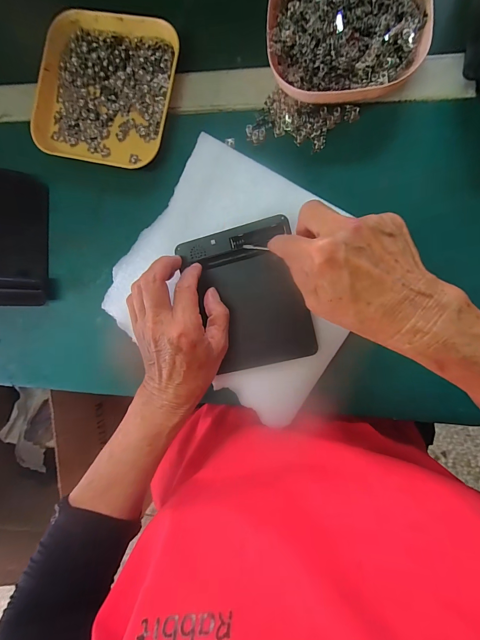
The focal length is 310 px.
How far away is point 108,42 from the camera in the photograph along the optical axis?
31.3 centimetres

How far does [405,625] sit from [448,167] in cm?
33.3

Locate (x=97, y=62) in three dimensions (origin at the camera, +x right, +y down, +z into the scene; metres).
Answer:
(-0.150, -0.270, 0.316)

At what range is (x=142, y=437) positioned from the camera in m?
0.269

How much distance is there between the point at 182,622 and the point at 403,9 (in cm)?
47.8

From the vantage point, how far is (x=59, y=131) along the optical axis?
327 millimetres

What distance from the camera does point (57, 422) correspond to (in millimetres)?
486

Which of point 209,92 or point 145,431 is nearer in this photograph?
point 145,431

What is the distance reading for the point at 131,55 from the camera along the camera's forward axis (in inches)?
12.18

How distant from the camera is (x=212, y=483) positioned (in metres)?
0.255

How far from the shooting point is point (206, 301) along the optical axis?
28.3 cm

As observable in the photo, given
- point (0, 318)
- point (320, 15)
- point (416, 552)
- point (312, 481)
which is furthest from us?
point (0, 318)

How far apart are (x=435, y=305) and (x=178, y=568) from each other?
0.235m

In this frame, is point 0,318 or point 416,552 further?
point 0,318

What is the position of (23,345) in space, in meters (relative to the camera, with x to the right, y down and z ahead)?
(-0.254, 0.030, 0.357)

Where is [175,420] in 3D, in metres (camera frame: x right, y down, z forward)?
(-0.058, 0.090, 0.274)

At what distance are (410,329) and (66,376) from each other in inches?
14.10

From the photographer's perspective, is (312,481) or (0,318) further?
(0,318)

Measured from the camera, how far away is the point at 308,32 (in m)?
0.263

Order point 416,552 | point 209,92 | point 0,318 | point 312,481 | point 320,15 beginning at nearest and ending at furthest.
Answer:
point 416,552
point 312,481
point 320,15
point 209,92
point 0,318

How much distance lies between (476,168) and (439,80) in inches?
3.38

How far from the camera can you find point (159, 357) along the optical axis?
0.261 metres

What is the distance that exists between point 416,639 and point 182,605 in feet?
0.406
